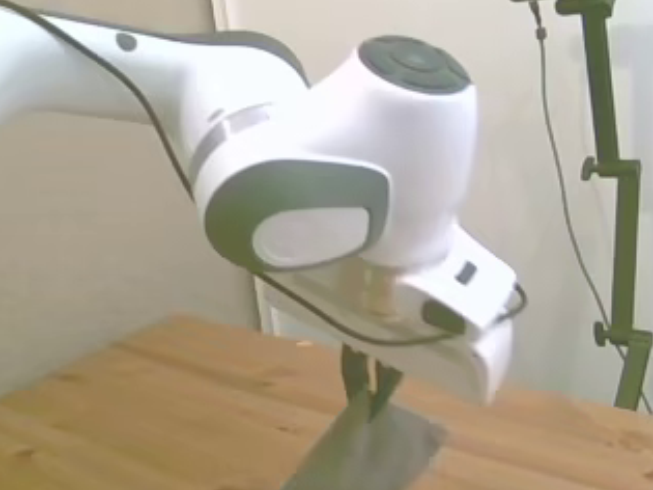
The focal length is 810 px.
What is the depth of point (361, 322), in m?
0.62
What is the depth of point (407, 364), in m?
0.61
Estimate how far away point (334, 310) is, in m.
0.63
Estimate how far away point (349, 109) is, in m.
0.46
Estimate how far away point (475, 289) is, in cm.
54.4
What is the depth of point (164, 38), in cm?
53.1
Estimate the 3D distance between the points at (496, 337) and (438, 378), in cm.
6.7
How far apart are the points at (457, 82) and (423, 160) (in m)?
0.05
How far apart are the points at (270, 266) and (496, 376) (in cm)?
19.4
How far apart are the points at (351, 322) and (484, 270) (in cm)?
11.7
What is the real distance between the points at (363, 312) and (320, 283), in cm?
4.0
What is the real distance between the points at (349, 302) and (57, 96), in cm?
25.8
